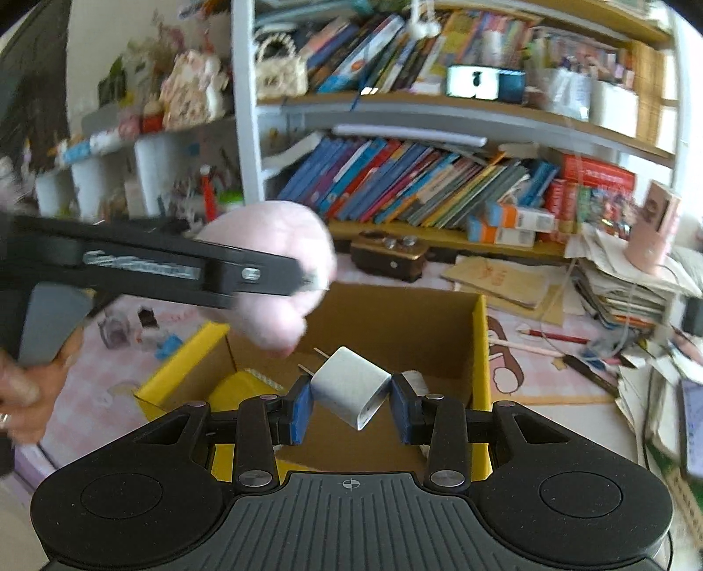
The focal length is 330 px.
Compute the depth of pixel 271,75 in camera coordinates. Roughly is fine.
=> About 52 cm.
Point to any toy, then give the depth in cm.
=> 285,227, 16 cm
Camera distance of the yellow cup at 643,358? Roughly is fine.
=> I can't find the yellow cup in this picture.
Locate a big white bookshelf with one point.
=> 246,132
